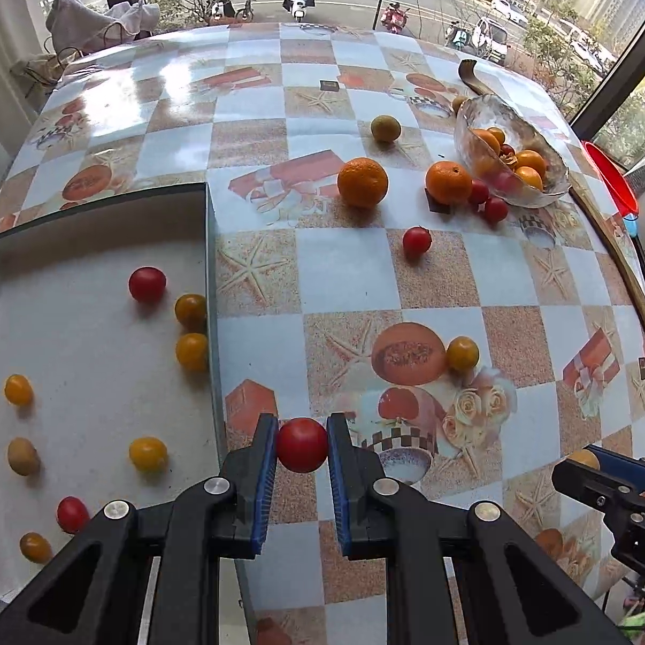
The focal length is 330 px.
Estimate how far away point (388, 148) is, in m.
0.256
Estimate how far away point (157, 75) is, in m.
0.276
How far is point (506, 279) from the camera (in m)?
0.230
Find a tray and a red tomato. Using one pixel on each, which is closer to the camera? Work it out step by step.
Tray: at (51, 312), depth ≈ 19.3 cm
Red tomato: at (300, 439), depth ≈ 11.2 cm
Depths: 11.2 < 19.3
Closer to the camera: red tomato
